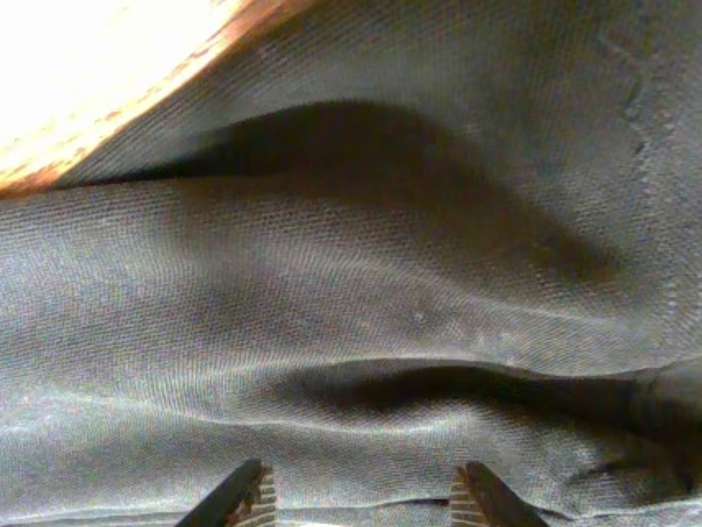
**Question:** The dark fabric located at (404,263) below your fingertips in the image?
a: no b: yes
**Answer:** a: no

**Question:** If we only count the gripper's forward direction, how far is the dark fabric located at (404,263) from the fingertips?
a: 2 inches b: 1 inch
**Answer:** b: 1 inch

